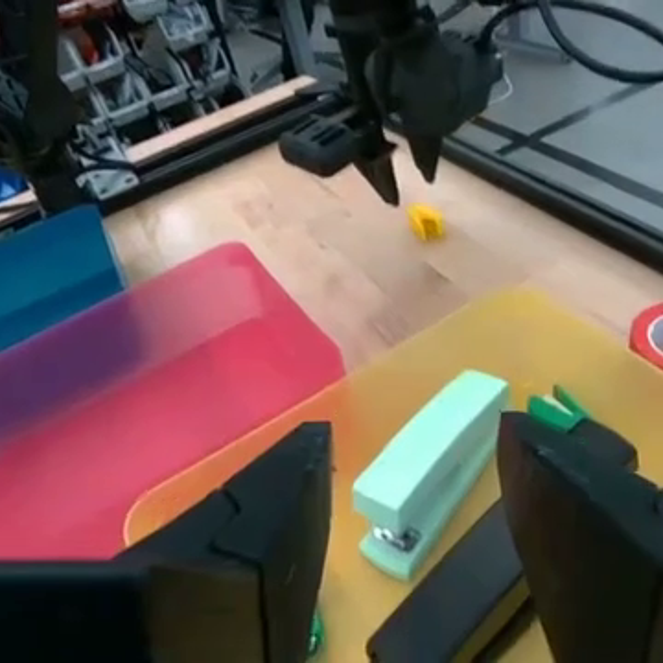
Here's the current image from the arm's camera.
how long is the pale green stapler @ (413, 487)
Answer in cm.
11.7
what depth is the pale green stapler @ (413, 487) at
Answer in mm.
273
